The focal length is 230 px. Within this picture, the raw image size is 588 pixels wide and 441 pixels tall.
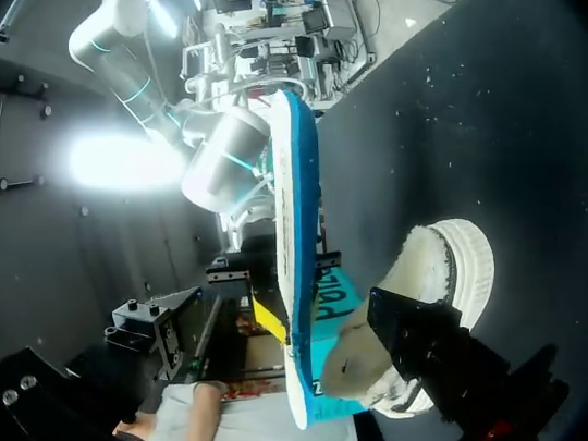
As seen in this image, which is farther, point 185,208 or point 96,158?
point 185,208

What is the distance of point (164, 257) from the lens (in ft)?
12.418

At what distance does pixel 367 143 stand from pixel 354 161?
7.3cm

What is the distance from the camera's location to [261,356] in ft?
11.523

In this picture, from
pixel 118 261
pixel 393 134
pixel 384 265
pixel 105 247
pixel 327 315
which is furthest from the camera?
pixel 118 261

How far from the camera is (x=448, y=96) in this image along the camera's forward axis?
0.133 meters

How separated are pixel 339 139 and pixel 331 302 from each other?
332mm

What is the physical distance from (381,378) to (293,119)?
0.172 m

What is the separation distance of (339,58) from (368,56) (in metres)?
0.527

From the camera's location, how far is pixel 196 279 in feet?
16.298

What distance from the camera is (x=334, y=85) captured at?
220.1 centimetres

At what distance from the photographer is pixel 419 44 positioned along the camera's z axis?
0.137m

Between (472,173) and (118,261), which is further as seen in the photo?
(118,261)

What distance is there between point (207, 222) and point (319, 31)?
5.100 metres

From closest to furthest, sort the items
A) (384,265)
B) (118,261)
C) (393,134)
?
(393,134) → (384,265) → (118,261)

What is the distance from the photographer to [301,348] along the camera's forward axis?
102mm

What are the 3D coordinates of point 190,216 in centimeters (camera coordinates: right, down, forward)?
(-244.6, -9.2, 502.9)

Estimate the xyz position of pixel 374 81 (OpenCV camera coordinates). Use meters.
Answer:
(0.106, -0.181, 0.247)

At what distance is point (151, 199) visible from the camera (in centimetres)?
351.4

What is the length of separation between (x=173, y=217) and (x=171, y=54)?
3.808m

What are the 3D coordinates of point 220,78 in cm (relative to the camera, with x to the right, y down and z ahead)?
(-54.4, -105.6, 141.5)

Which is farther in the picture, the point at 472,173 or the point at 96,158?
the point at 96,158

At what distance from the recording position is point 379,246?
1.098ft
